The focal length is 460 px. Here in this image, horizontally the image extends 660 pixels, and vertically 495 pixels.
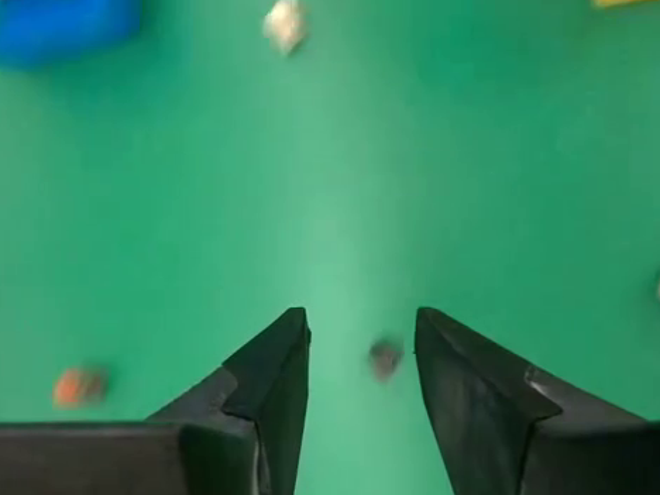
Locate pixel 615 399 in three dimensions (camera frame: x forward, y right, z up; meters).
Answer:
(0.280, 0.174, -0.093)

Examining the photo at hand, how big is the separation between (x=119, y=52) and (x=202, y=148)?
12.3 centimetres

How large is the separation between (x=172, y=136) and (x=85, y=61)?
0.118 meters

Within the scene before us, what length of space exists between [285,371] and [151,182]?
1.116ft

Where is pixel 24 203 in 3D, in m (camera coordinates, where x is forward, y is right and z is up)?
(0.404, -0.277, 0.040)

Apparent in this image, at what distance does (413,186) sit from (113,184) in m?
0.251

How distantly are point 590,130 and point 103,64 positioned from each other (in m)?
0.390

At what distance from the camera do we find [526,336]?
296 mm

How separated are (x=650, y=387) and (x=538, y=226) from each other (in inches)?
4.58

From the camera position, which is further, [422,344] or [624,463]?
[422,344]

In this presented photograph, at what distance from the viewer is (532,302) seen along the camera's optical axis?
0.976 ft

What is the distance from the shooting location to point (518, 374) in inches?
2.83

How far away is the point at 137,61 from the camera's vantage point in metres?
0.387

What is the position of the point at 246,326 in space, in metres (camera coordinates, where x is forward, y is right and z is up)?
(0.343, -0.064, -0.060)

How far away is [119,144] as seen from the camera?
0.385 meters

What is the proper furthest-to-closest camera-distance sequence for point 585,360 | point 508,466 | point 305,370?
point 585,360, point 305,370, point 508,466

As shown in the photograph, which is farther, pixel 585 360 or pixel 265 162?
pixel 265 162

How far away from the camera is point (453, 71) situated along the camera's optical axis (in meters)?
0.325

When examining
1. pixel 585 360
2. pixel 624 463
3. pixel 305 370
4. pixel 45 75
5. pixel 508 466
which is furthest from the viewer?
pixel 45 75

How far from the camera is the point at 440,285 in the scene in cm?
31.2

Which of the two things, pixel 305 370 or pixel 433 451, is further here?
pixel 433 451

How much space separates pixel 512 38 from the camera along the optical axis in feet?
1.042

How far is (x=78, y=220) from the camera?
0.389 m
